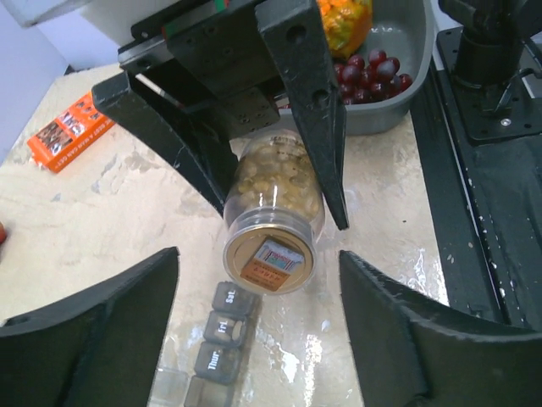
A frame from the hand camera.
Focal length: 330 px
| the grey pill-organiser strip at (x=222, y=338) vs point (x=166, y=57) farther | the grey pill-organiser strip at (x=222, y=338) |
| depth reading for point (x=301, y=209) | 15 cm |
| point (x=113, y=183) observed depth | 49 cm |
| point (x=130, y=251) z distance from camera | 41 cm |
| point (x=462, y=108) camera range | 37 cm |
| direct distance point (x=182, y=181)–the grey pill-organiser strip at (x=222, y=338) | 23 cm |
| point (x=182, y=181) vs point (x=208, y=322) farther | point (x=182, y=181) |
